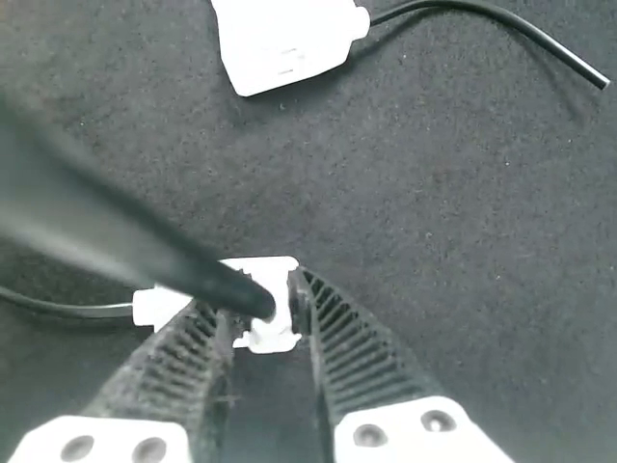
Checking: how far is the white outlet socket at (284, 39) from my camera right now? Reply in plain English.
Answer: Along the camera's viewing axis, the white outlet socket at (284, 39) is 14.9 cm out.
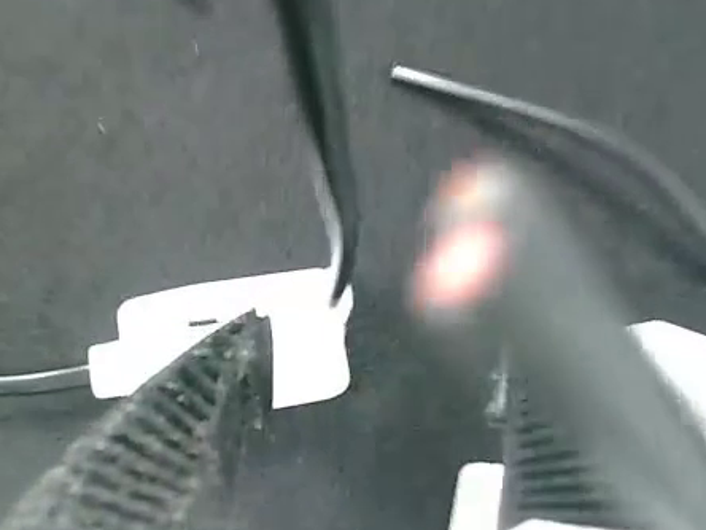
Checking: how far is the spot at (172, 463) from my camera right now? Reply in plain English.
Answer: Along the camera's viewing axis, the spot at (172, 463) is 9.2 cm out.
